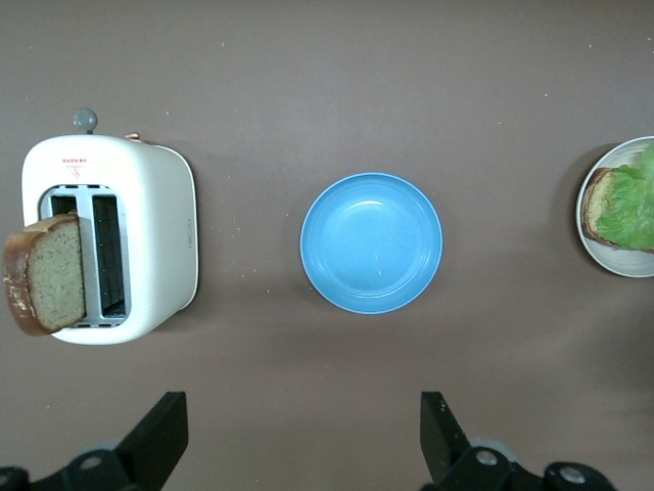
In the camera's frame, with x right, y down, z forward, what is the (x, y, z) position of the lettuce in millimetres?
(411, -35, 546)
Where is the slice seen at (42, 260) located with respect to the camera? Answer as x, y, z in millimetres, with axes x right, y down, z forward.
(-260, 9, 354)
